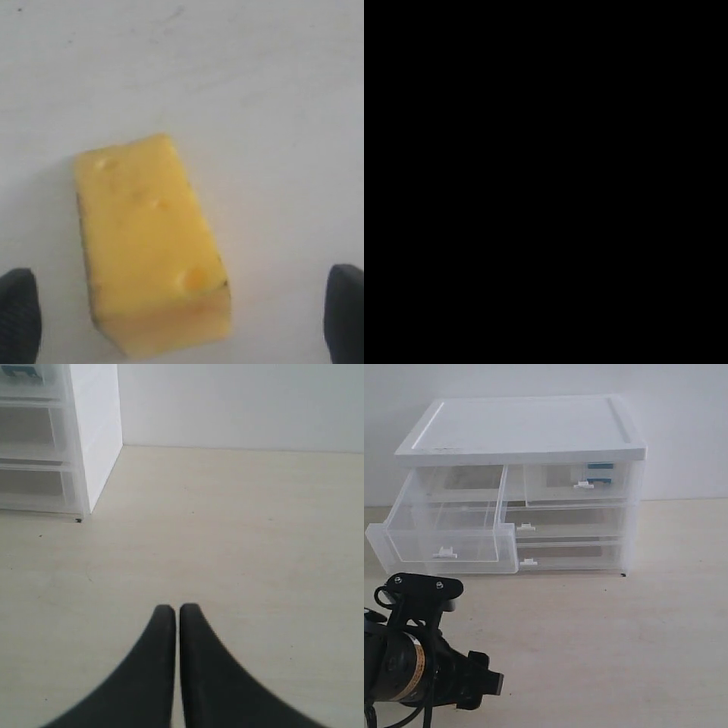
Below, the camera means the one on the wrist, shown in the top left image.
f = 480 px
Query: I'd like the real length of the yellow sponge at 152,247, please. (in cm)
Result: 6.6 centimeters
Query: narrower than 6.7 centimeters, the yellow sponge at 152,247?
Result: Yes
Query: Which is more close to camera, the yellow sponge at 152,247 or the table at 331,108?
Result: The yellow sponge
